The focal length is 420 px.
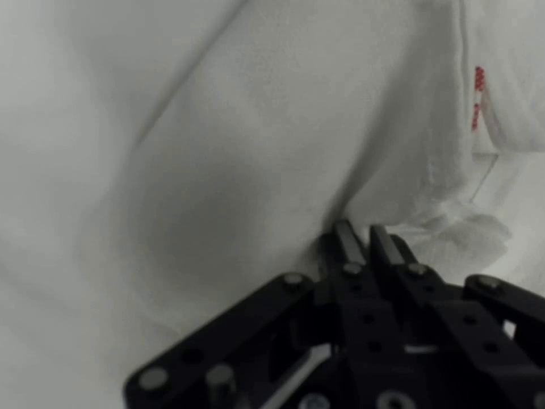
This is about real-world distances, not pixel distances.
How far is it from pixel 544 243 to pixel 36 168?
22.4cm

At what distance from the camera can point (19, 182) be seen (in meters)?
0.15

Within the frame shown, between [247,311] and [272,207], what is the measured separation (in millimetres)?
68

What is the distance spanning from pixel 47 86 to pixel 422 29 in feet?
0.45

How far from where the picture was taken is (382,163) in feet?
0.55

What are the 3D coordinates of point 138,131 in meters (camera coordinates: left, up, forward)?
(0.050, 0.027, 0.158)

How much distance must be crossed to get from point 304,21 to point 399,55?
0.127ft

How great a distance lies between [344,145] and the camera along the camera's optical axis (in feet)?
0.54

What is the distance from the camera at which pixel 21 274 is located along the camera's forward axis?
0.544 feet

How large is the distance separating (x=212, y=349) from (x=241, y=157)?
84 millimetres

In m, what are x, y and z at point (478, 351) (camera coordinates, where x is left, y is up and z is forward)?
(-0.044, -0.031, 0.088)

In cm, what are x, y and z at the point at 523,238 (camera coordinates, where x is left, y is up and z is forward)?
(-12.0, -1.6, 19.6)

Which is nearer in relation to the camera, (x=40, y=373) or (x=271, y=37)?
(x=271, y=37)

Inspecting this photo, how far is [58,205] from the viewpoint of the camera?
6.28 inches

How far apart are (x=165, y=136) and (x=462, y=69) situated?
0.380ft

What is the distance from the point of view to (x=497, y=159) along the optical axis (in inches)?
7.11

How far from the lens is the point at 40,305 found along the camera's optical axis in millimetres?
171

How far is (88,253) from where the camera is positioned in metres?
0.17

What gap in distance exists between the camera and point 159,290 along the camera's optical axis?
176 mm

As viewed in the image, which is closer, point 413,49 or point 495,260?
point 413,49
